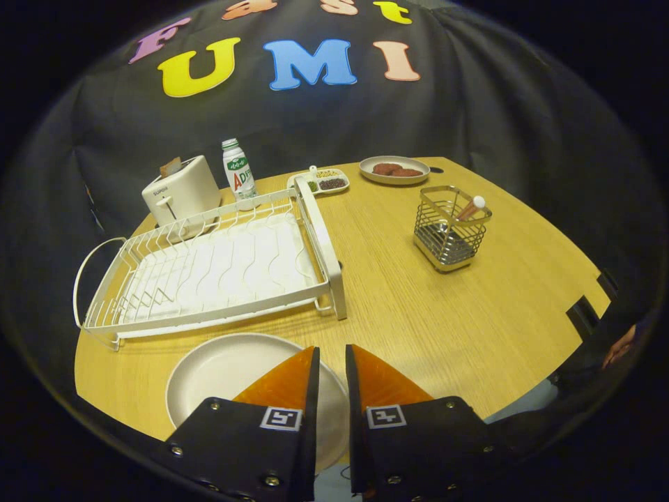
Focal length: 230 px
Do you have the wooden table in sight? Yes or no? yes
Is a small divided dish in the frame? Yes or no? yes
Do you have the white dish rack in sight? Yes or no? yes
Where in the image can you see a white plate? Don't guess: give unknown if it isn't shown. (231, 376)
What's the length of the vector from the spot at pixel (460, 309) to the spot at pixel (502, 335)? ~6.2 cm
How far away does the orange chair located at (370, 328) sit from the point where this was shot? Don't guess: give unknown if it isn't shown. unknown
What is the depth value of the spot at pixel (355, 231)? ~38.8 cm
